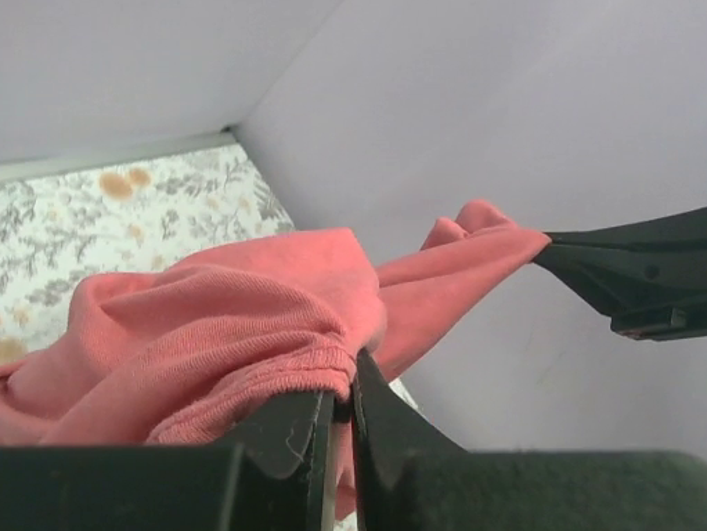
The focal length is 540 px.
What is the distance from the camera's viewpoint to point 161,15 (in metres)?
0.567

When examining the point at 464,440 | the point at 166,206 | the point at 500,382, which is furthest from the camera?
the point at 464,440

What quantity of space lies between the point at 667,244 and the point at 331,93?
59.6 cm

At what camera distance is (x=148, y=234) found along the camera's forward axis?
0.671m

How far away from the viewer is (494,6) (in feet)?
2.174

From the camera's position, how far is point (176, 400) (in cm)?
13.0

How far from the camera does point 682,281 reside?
0.298 metres

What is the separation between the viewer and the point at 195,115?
0.789 meters

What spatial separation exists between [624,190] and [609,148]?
0.172ft

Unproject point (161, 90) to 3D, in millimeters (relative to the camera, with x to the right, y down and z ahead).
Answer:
(-241, -219, 684)

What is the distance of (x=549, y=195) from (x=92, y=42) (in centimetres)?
54.8

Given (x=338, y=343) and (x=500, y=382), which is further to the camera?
(x=500, y=382)

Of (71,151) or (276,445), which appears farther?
(71,151)

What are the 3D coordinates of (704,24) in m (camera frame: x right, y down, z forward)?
(0.359, -0.247, 0.563)

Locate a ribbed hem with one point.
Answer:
(248,386)

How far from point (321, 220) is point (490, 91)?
32.8 centimetres

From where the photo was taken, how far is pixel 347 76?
0.788 metres

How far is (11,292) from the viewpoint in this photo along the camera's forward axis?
52.5 centimetres
